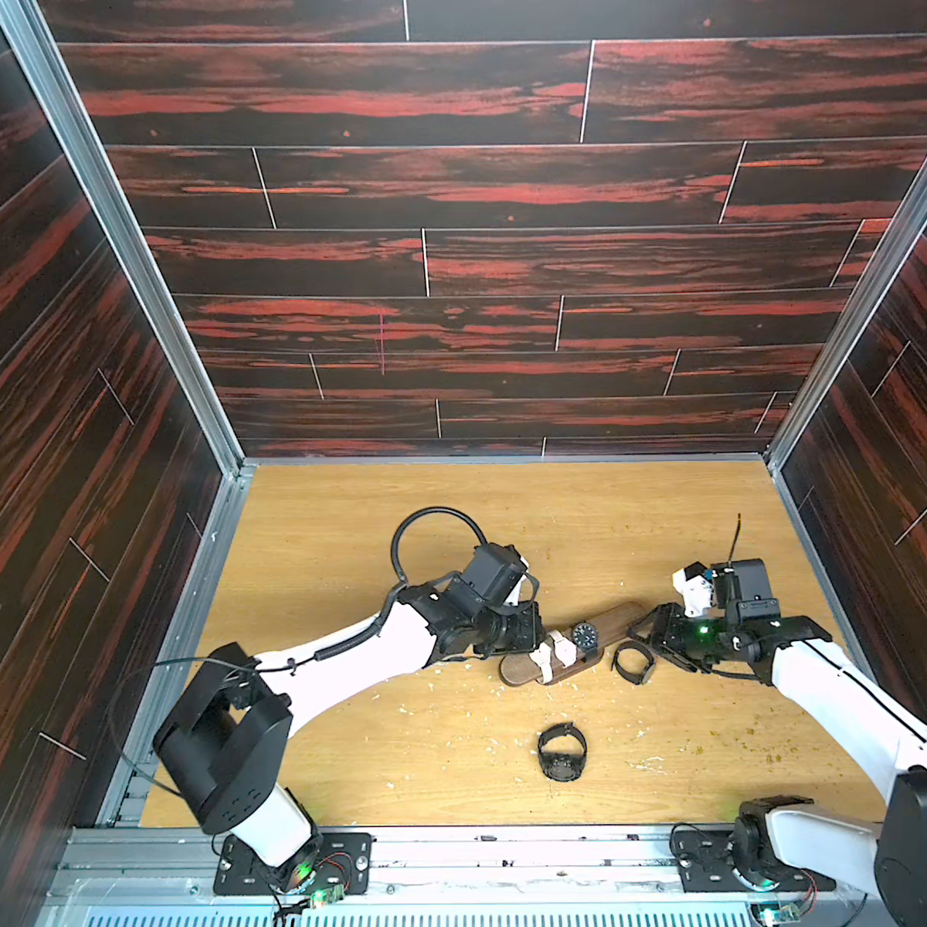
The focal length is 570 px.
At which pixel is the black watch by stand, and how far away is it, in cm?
(616, 663), 92.4 cm
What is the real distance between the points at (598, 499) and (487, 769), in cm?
57.2
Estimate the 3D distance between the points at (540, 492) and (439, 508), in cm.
40.5
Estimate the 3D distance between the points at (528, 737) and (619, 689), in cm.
16.9
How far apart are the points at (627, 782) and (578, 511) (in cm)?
51.0
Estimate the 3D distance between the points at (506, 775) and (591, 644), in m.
0.228
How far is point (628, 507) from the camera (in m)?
1.143
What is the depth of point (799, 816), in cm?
61.8
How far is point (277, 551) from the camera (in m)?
1.082
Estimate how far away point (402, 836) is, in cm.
78.8
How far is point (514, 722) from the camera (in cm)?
87.6
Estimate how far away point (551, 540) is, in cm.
110.6
